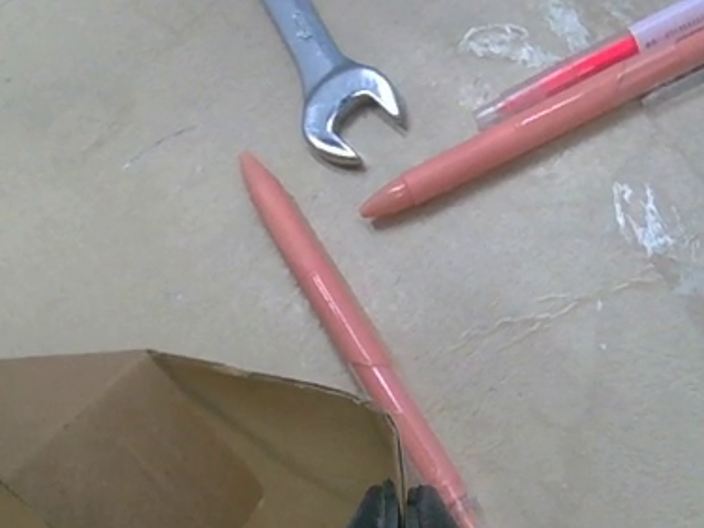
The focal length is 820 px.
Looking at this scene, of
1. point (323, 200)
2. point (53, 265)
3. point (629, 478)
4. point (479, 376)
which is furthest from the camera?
point (53, 265)

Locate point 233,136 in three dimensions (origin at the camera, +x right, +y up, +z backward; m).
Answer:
(-0.040, 0.043, -0.291)

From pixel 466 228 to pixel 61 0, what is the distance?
0.20 metres

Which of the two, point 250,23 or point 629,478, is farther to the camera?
point 250,23

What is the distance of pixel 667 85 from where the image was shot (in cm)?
24.3

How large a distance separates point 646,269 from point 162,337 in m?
0.15

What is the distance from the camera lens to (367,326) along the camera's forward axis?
247 mm

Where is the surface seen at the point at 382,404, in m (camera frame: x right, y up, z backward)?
(0.009, -0.041, -0.235)

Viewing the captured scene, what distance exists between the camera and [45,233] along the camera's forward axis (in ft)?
0.99

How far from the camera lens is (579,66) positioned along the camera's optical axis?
9.80 inches

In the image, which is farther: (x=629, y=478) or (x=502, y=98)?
(x=502, y=98)

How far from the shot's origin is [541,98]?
9.85 inches

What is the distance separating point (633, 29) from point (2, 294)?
9.10 inches

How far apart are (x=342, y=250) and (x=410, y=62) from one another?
2.68 inches

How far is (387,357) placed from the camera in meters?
0.24

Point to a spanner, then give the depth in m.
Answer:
(299, 27), 0.292 m

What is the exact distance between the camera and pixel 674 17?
243 mm

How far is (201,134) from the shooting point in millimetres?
295
